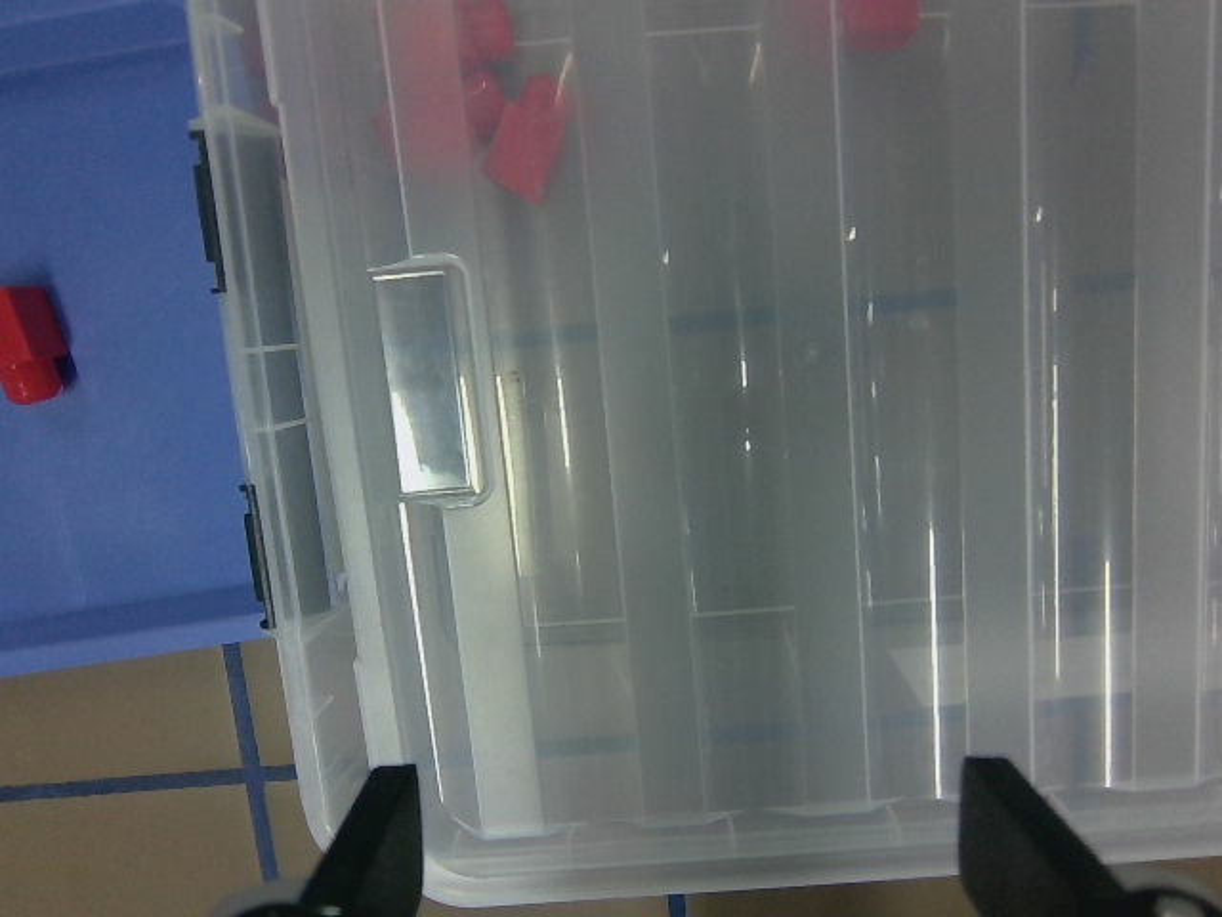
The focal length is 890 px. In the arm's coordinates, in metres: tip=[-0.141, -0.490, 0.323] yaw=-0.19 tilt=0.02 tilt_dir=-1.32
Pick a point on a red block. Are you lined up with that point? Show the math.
Red block: pixel (31, 342)
Where the gripper would land: (637, 487)
Offset right in the image: about -0.306 m
Offset up in the image: about 0.086 m
Image right, in the arm's axes = (cos(yaw), sin(yaw)) = (cos(-0.19), sin(-0.19)) = (0.982, -0.189)
Image up, in the arm's axes = (-sin(yaw), cos(yaw)) = (0.189, 0.982)
Move = offset right * image right + offset up * image up = -0.306 * (0.982, -0.189) + 0.086 * (0.189, 0.982) = (-0.284, 0.142) m
Target = tip + move = (-0.141, -0.490) + (-0.284, 0.142) = (-0.425, -0.348) m
Length of the move = sqrt((-0.284)^2 + 0.142^2) = 0.318 m
Lined up (within 0.02 m)? 0.318 >= 0.02, so no
